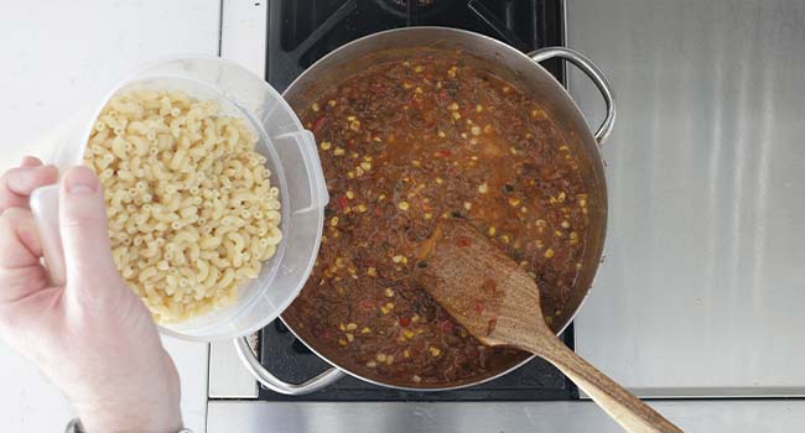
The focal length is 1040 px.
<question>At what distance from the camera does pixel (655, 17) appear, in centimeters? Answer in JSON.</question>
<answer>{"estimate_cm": 103.5}</answer>
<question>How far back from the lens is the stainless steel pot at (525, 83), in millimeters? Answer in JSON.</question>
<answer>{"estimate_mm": 945}</answer>
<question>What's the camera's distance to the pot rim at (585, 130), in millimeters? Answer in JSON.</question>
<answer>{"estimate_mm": 911}</answer>
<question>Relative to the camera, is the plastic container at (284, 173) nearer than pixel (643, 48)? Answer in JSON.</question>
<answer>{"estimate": true}</answer>
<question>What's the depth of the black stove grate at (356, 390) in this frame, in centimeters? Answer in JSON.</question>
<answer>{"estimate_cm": 93.4}</answer>
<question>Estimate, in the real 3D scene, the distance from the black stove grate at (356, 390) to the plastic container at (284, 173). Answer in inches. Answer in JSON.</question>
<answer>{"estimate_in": 8.7}</answer>
